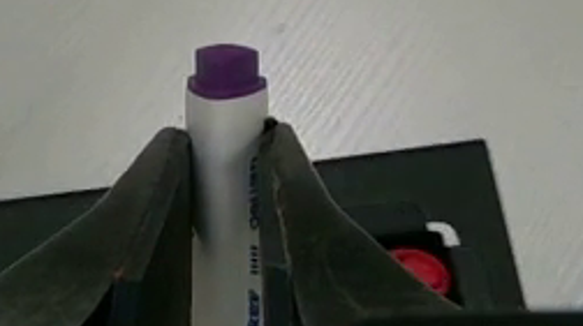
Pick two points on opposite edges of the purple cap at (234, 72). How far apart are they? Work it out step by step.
Actual size ≈ 1.0 cm
Edges: (195, 72), (260, 72)
Apparent size = 260 − 195 = 65 px
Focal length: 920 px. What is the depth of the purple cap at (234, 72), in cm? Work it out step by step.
Depth = focal length × actual size ÷ apparent size = 920 × 1.0 ÷ 65 = 14.2 cm
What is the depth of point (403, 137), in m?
0.314
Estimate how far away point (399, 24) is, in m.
0.334
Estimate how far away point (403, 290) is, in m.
0.084
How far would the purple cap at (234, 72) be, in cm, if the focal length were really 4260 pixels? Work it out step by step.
Depth = focal length × actual size ÷ apparent size = 4260 × 1.0 ÷ 65 = 65.5 cm
